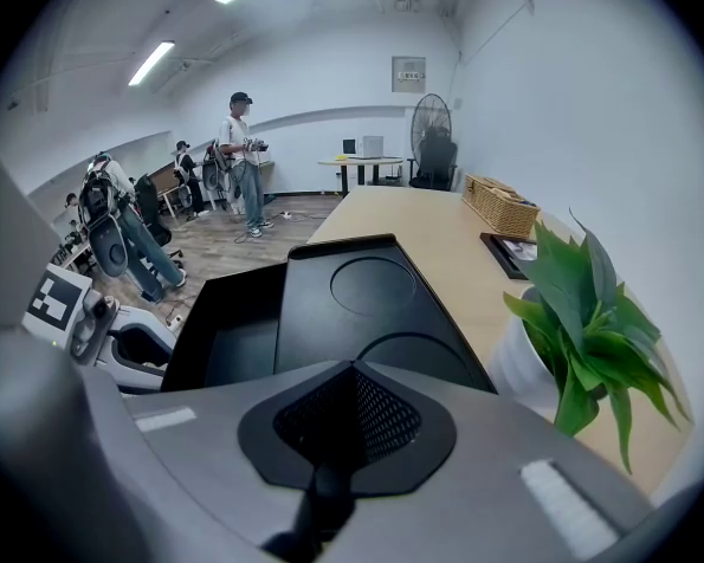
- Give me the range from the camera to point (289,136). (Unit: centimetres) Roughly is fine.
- 235 cm
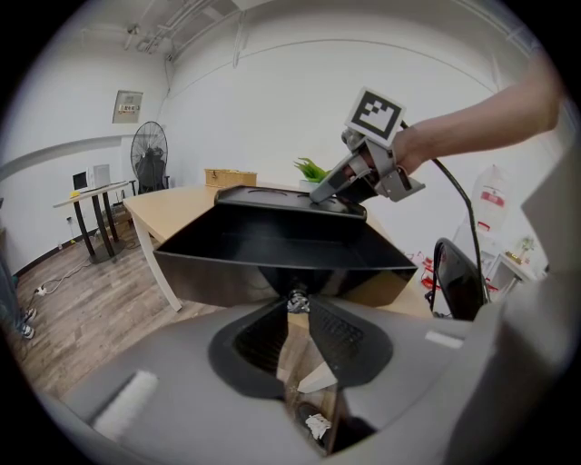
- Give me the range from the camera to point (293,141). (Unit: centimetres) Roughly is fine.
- 95 cm
